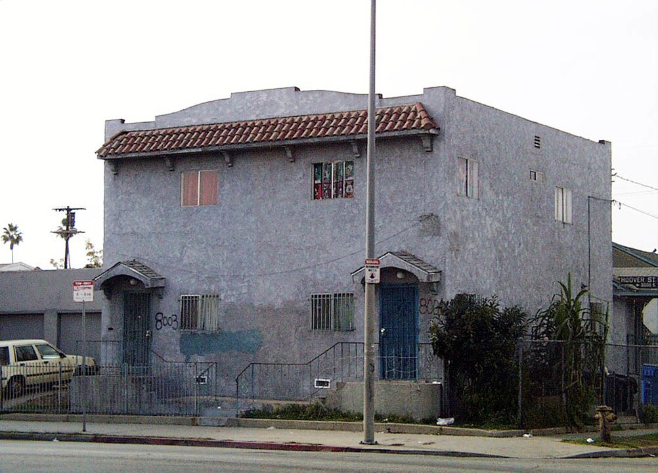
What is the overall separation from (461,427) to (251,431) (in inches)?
176

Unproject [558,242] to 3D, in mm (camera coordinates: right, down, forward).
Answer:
(6517, 177, 29000)

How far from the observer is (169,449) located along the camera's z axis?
19.5 m

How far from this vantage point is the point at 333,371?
2503 centimetres

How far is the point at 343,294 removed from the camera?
83.5 ft

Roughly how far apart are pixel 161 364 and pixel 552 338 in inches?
417

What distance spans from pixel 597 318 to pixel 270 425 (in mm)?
11968

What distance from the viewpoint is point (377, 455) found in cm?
1792

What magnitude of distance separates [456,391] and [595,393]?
3.06 metres

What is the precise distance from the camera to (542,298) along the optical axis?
28.0m

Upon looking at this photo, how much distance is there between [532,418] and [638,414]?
3283mm

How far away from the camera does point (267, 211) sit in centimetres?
2672

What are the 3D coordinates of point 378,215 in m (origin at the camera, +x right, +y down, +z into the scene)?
(1.22, -0.51, 25.14)

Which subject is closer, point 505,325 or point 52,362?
point 505,325

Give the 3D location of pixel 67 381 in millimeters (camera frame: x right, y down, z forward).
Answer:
(-7216, 4003, 28234)

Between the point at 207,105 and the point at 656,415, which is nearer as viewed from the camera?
the point at 656,415

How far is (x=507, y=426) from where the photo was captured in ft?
69.9

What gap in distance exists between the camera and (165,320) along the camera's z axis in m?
27.7

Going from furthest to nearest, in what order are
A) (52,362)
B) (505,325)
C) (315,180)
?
(52,362)
(315,180)
(505,325)

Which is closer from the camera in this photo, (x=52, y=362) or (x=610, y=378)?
(x=610, y=378)

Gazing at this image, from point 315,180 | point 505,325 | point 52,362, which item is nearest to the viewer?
point 505,325

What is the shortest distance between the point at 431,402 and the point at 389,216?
4934 millimetres

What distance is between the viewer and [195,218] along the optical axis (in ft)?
91.0
